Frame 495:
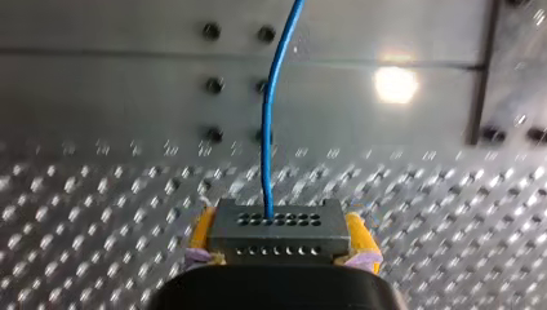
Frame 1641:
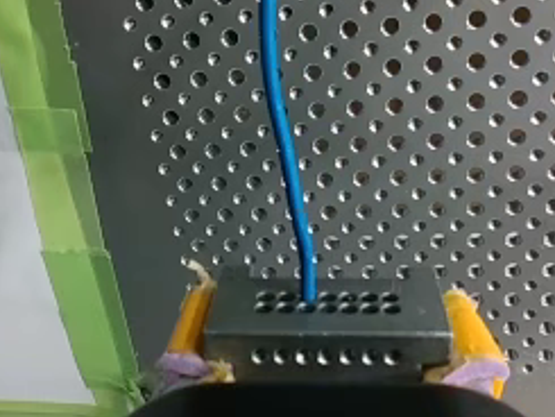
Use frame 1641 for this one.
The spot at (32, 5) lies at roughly 35.8 cm from the camera.
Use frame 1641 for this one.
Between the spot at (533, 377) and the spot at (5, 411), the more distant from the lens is the spot at (5, 411).
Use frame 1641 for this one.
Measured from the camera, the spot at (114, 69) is 36.5 cm away.
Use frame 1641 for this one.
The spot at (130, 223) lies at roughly 41.1 cm from the camera.
